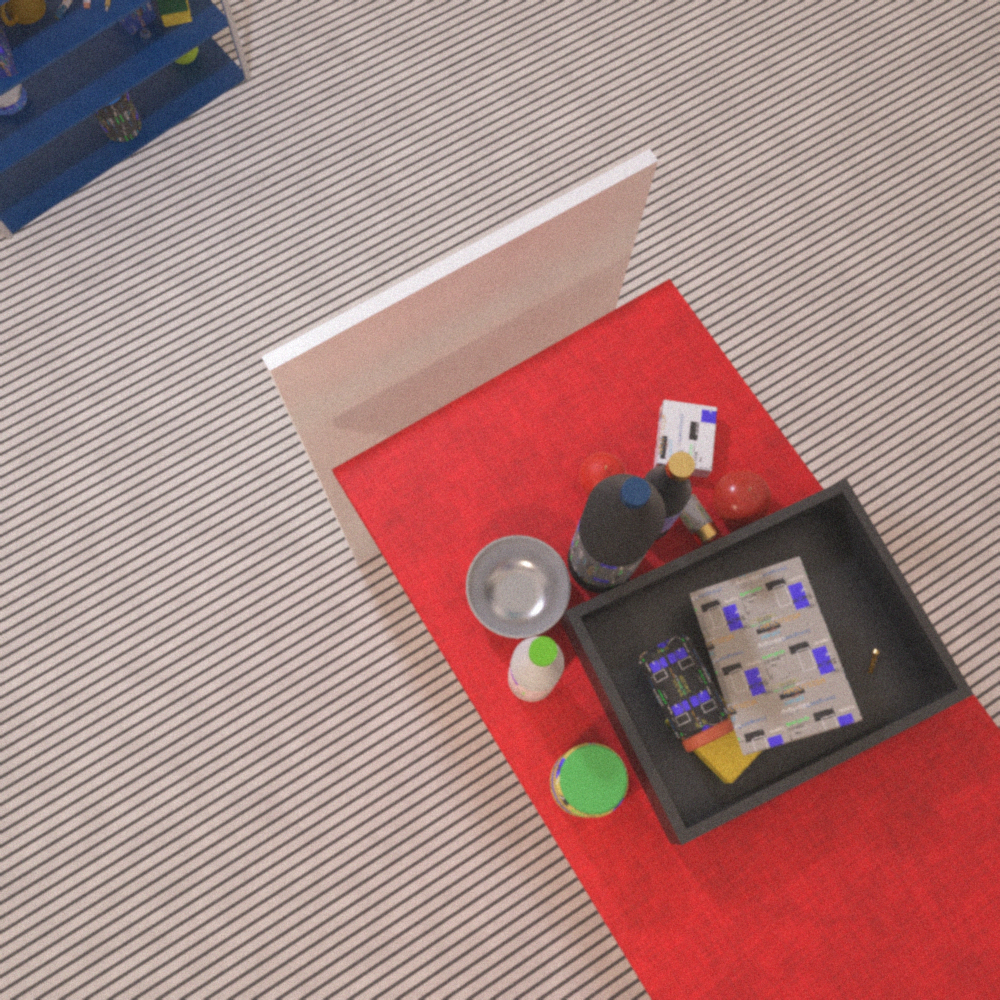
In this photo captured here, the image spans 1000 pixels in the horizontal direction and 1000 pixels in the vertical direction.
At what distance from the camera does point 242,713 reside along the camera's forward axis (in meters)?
2.157

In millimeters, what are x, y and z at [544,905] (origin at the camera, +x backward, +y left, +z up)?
(-2067, -87, -792)

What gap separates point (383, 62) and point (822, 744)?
79.38 inches

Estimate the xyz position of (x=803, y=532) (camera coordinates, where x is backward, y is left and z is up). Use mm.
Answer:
(-1397, -401, -43)

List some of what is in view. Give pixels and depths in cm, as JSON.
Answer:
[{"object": "box", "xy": [686, 434], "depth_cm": 140.2}, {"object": "bowl", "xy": [518, 586], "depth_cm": 136.6}]

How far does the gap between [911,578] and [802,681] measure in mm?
1173

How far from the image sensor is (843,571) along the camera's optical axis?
1.384m

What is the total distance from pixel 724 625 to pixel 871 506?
1.176m

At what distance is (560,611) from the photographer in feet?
4.335

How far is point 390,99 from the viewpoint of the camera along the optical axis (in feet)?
8.472

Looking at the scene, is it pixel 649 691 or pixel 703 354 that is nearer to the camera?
pixel 649 691

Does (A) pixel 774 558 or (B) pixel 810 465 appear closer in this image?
(A) pixel 774 558

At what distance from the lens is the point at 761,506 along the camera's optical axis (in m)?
1.345

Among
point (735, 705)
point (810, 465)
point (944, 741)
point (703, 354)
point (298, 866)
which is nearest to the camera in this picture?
point (735, 705)

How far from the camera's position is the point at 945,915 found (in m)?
1.269

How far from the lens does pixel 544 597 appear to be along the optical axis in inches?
53.58

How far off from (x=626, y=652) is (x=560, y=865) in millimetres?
912

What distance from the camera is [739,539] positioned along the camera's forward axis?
1.318 m
